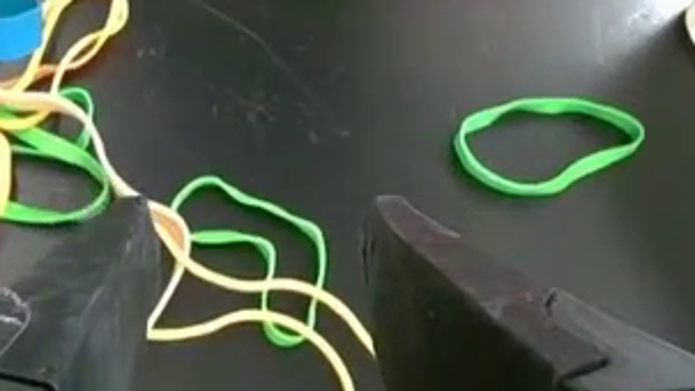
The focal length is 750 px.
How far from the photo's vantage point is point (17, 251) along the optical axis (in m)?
0.23

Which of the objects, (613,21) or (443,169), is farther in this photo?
(613,21)

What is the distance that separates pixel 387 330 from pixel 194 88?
0.646 feet

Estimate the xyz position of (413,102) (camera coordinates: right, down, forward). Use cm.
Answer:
(2.4, -3.7, 29.9)

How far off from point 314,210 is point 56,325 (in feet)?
0.67

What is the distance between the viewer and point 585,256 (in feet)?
0.94

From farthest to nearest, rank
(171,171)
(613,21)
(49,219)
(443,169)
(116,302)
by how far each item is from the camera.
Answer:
(613,21) > (443,169) > (171,171) > (49,219) > (116,302)

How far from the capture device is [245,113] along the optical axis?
278mm

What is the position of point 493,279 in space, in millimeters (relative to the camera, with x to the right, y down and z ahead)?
(14, 8, 83)

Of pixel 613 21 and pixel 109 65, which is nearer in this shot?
pixel 109 65

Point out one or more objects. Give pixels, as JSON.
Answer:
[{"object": "thin yellow band", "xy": [256, 313]}]

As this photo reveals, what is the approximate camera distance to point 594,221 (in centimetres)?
29.5

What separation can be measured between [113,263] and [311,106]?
21.2 centimetres

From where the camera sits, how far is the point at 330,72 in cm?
29.6

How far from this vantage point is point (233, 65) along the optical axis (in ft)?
0.94

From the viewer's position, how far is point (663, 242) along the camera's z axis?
299mm

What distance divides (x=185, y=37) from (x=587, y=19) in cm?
17.5

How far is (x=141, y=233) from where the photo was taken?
0.298ft
